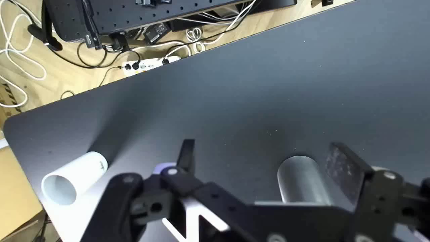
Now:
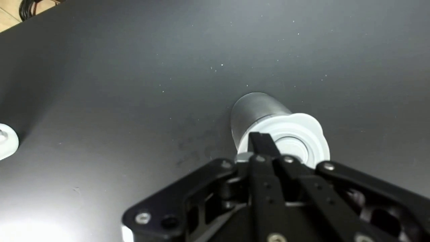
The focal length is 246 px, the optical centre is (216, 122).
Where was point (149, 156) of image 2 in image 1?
hidden
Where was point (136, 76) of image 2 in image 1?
[205, 130]
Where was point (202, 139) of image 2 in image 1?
[251, 183]
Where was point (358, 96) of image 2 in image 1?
[388, 169]
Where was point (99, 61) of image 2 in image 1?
[177, 116]
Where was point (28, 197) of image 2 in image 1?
hidden
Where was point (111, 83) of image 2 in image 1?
[184, 133]
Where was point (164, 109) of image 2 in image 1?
[224, 157]
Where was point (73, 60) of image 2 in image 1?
[157, 112]
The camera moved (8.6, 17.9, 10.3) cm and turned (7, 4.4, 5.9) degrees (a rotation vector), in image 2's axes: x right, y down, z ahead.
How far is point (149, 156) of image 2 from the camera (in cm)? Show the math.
Match in image 1: hidden, so can't triangulate
Estimated depth ≈ 49.0 cm
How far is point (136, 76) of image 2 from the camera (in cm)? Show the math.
Match in image 1: (205, 130)
Lens distortion: small
Without the rotation = (205, 130) rotated by (-7, -4.4, -5.9) degrees = (188, 163)
Disparity in y = 163 − 76 = 87 px
Pixels from centre = 163 − 122 = 41 px
Depth = (focal length × move down − pixels from centre × move ahead) ÷ disparity = (246 × 17.9 − 41 × 10.3) ÷ 87 = (4403.4 − 422.3) ÷ 87 = 3981.1 ÷ 87 = 45.8 cm
